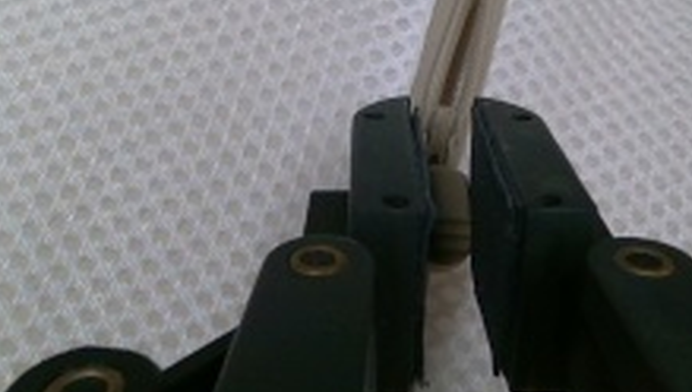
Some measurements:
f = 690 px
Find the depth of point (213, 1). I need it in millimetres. 133
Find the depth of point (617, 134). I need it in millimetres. 129
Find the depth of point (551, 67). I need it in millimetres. 132
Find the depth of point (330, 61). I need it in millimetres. 130
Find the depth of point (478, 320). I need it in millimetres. 113
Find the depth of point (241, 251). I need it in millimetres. 120
